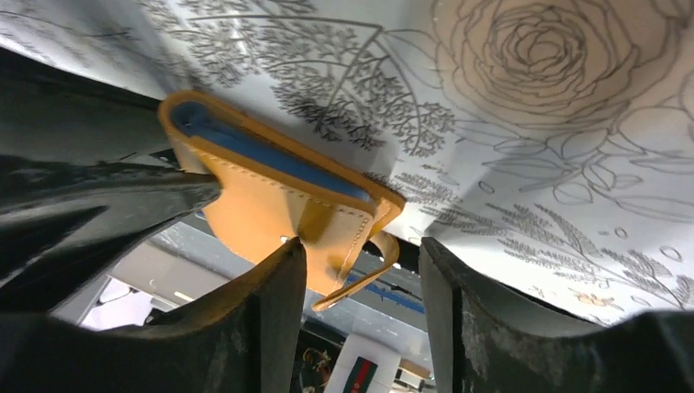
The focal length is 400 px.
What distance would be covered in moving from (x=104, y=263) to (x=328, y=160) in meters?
0.075

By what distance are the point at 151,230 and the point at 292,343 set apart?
0.058 m

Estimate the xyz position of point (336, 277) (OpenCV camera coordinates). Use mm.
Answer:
(-4, 34, 169)

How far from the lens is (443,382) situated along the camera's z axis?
10.4 cm

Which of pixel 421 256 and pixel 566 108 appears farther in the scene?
pixel 421 256

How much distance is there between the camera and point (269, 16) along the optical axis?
0.270 ft

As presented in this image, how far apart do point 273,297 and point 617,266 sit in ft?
0.319

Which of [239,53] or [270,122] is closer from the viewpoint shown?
[239,53]

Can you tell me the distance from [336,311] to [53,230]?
335 mm

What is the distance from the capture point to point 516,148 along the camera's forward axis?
0.085 metres

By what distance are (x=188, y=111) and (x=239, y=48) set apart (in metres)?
0.038

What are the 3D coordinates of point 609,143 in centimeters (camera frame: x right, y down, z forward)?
(5.0, -1.0, 7.3)

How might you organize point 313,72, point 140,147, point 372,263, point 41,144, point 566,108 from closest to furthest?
point 566,108
point 313,72
point 41,144
point 140,147
point 372,263

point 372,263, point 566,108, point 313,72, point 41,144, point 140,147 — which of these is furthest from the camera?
point 372,263

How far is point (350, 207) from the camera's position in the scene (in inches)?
4.74

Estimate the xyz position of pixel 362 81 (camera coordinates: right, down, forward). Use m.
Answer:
(0.003, -0.025, 0.087)

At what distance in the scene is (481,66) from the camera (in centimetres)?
7.0

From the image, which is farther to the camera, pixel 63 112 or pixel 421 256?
pixel 421 256

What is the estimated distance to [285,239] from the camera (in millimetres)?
157

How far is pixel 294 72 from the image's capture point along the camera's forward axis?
0.095 metres

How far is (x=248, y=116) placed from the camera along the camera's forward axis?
12.5 cm

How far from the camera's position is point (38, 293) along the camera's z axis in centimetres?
11.5

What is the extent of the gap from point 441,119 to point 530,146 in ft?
0.065
